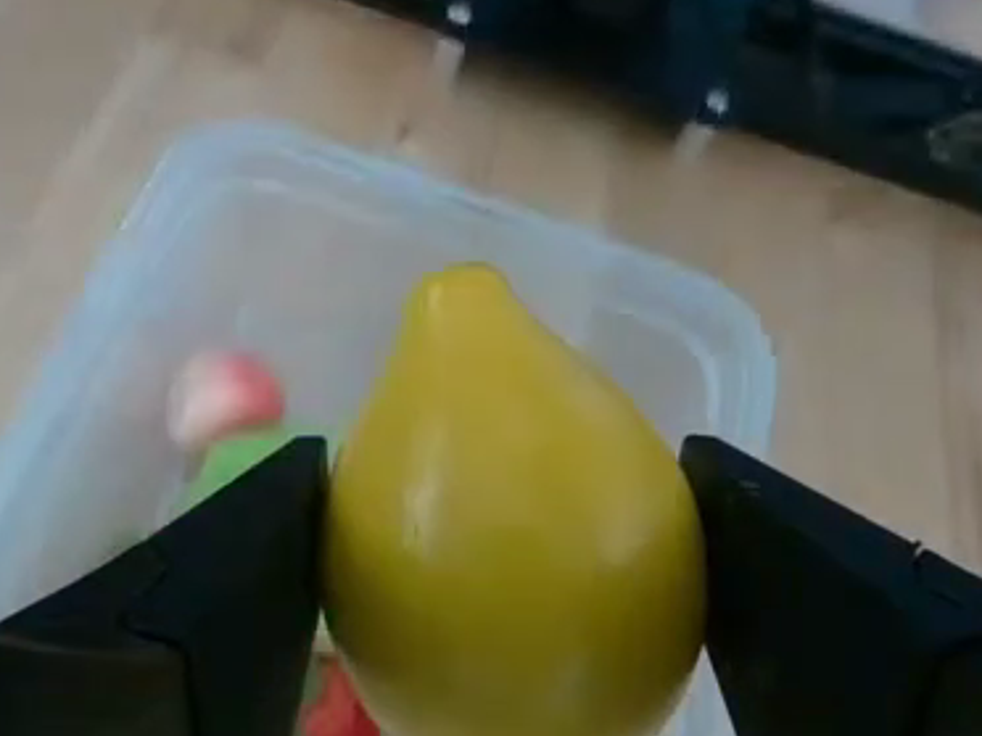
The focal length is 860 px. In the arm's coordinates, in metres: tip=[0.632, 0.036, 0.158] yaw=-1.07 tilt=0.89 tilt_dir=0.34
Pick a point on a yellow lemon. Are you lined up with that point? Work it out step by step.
Yellow lemon: pixel (500, 563)
Where the gripper would land if lowered straight down: (509, 482)
Error right in the image ~ -0.008 m
Error up in the image ~ -0.016 m
Image right, in the arm's axes = (cos(yaw), sin(yaw)) = (cos(-1.07), sin(-1.07)) = (0.480, -0.877)
Image up, in the arm's axes = (-sin(yaw), cos(yaw)) = (0.877, 0.480)
Move = error right * image right + error up * image up = -0.008 * (0.480, -0.877) + (-0.016) * (0.877, 0.480) = (-0.018, -0.001) m
Target = tip + move = (0.632, 0.036) + (-0.018, -0.001) = (0.614, 0.035) m
Length of the move = sqrt((-0.018)**2 + (-0.001)**2) = 0.018 m
Lined up (within 0.02 m)? 0.018 < 0.02, so yes
